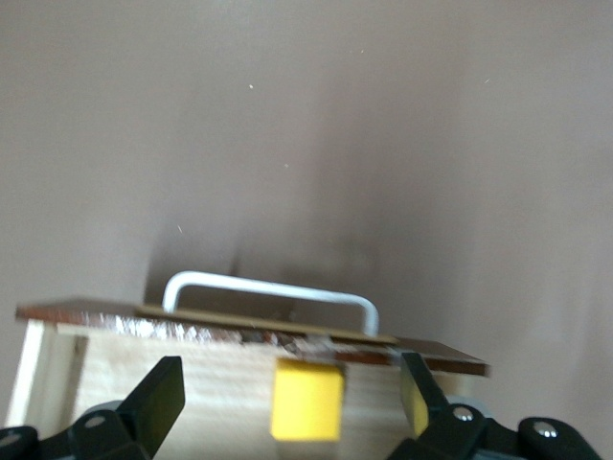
camera distance difference pixel (x=519, y=74) vs pixel (x=152, y=358) (cm): 19.2
depth of pixel (x=138, y=98) (cm): 42.7
distance pixel (x=372, y=34) to pixel (x=308, y=130) (cm): 15.0
range pixel (x=225, y=312) to pixel (x=152, y=358) (cm): 13.4
